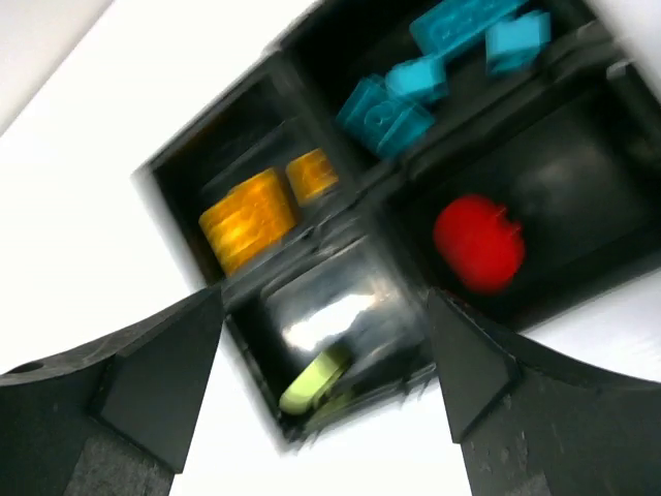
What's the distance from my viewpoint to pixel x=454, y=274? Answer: 286mm
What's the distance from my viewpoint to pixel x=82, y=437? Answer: 69mm
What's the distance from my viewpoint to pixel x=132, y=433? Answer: 86mm
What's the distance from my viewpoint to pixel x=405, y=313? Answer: 250mm
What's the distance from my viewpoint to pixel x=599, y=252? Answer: 267mm
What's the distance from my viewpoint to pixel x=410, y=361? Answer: 273mm
